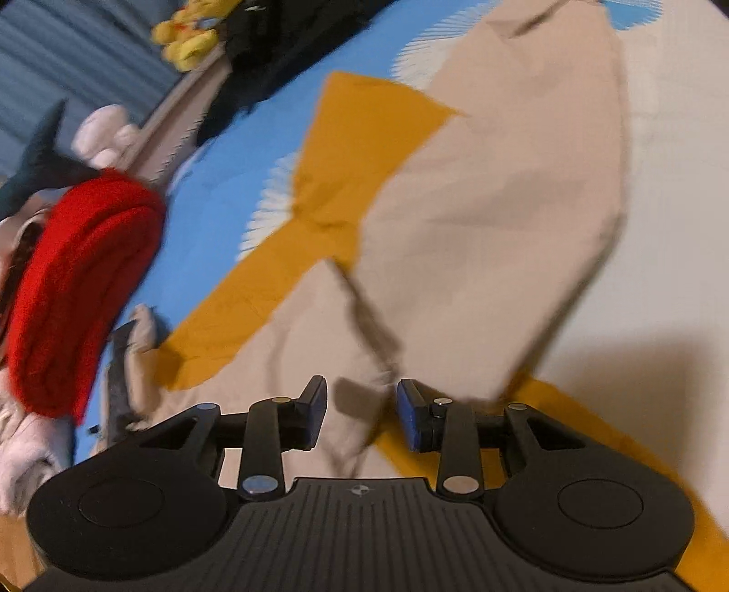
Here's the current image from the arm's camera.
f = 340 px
Farther one, the spot at (380,461) or the spot at (565,356)?
a. the spot at (380,461)
b. the spot at (565,356)
-> a
Please determine how far apart the spot at (473,168) and the spot at (565,356) are.
a. 7.9 inches
b. 2.6 inches
c. 4.5 inches
d. 13.8 inches
-> c
Roughly how far is the spot at (380,461) from the spot at (290,276) in the actual scene?
a. 6.7 inches
b. 12.8 inches
c. 24.8 inches
-> a
How far from the camera would you say the spot at (505,425) is?
a. 5.5 inches
b. 1.9 inches
c. 3.3 inches
-> c
am i right that the spot at (586,301) is further from camera than the spot at (473,168)
a. No
b. Yes
-> a
